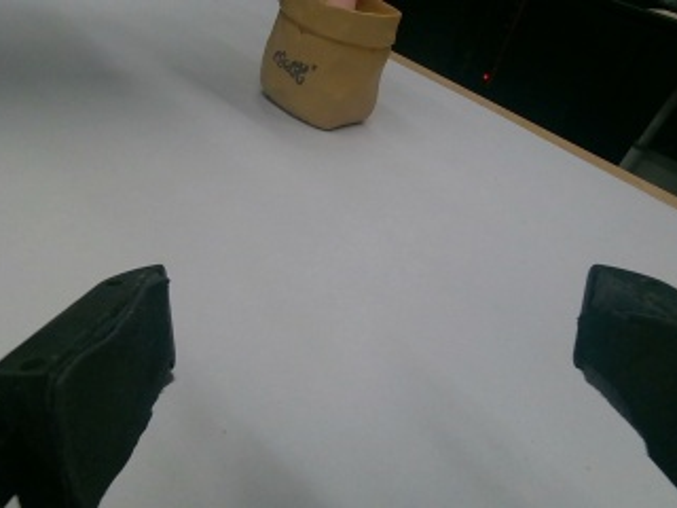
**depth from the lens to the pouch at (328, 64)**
It's roughly 28.8 centimetres from the lens.

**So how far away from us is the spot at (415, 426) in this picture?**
It's roughly 15.3 centimetres from the lens.

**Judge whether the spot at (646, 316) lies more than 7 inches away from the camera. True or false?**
false

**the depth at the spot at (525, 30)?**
Roughly 172.0 centimetres.

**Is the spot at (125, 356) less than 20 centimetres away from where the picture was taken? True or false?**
true

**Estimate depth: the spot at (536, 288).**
Its depth is about 23.1 centimetres.

